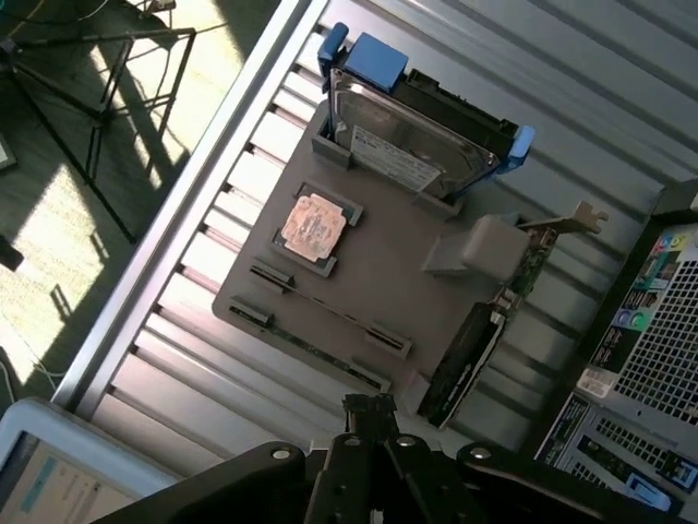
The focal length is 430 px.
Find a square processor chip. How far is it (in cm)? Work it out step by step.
Location: (313, 227)
Endpoints: (298, 255), (329, 199)
Apparent size = √((329 - 298)² + (255 - 199)²) = 64 px
Actual size ≈ 5.1 cm
Distance from the camera = focal length · actual size / apparent size = 430 · 5.1 / 64 = 34.3 cm
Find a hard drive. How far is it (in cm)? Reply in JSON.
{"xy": [408, 137], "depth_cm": 24.1}
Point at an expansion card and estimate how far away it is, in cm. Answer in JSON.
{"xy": [468, 349], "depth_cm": 29.4}
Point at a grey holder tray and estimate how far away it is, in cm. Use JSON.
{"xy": [382, 274], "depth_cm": 36.2}
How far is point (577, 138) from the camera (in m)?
0.37
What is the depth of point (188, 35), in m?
1.19
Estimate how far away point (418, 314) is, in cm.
36.2
